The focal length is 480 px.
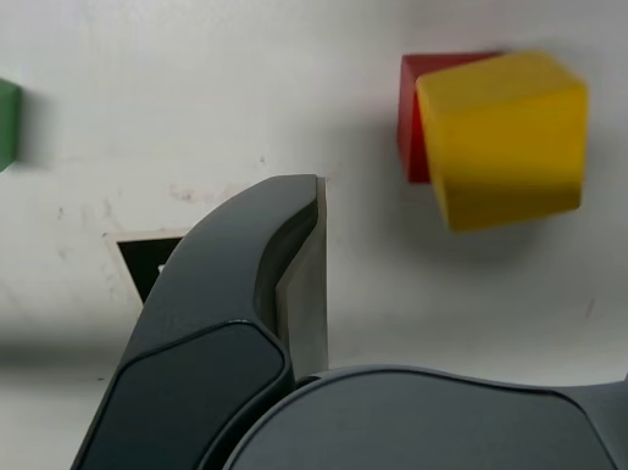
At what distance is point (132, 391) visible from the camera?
0.066 meters

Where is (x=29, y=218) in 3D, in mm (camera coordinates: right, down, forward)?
(-150, -9, 248)

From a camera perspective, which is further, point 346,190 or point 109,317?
point 109,317

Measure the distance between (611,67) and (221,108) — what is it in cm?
16.4

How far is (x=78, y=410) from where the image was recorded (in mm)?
346

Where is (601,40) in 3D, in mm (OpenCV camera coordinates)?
(114, -77, 189)

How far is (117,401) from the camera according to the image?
0.065 m

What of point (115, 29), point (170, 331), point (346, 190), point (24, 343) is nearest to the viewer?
point (170, 331)

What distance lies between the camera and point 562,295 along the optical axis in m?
0.265

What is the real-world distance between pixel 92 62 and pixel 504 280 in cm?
22.9

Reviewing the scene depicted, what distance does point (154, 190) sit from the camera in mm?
235

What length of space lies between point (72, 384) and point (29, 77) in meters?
0.218

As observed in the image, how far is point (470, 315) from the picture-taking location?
277 millimetres

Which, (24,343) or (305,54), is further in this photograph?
(24,343)

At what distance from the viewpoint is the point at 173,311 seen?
3.07 inches

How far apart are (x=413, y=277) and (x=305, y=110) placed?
11.0 centimetres

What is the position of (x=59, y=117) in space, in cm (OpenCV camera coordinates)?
(-11.6, -5.4, 21.5)

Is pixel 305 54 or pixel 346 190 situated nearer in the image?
pixel 305 54

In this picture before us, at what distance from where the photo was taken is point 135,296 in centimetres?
27.7

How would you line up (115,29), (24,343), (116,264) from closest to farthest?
(115,29) → (116,264) → (24,343)

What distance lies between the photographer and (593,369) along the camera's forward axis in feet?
0.982

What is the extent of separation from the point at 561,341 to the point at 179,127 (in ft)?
0.817
